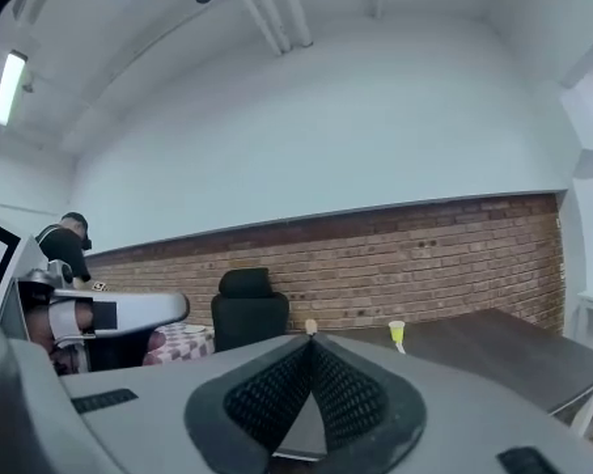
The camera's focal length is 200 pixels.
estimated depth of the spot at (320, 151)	39.9 inches
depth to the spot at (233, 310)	42.4 inches
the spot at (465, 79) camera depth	30.8 inches
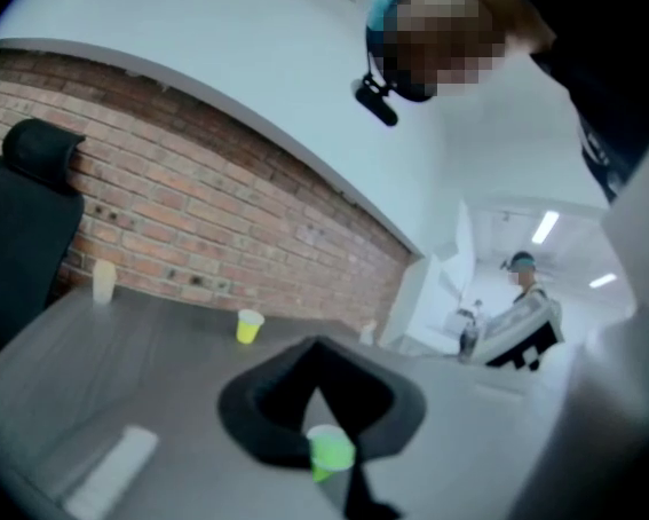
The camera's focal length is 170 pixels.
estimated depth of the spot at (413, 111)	35.9 inches
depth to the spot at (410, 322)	51.4 inches
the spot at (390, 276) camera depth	50.9 inches
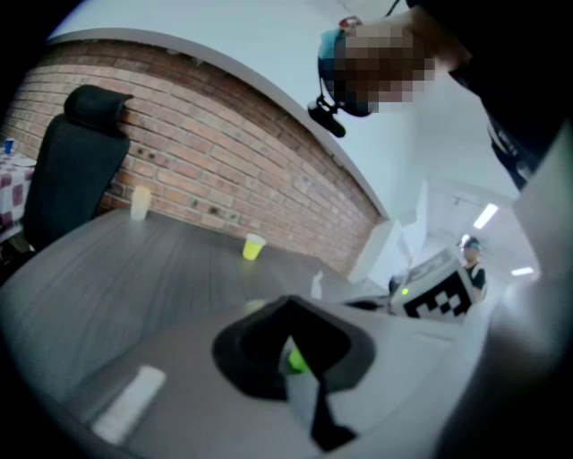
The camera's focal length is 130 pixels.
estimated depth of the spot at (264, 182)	24.1 inches
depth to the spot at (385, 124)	28.3 inches
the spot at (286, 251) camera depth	30.6 inches
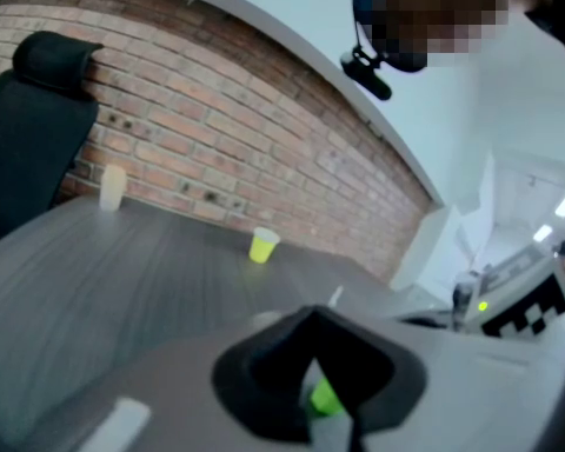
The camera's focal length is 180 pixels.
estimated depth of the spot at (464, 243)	72.3 inches
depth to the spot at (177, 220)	19.6 inches
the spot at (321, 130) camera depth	24.3 inches
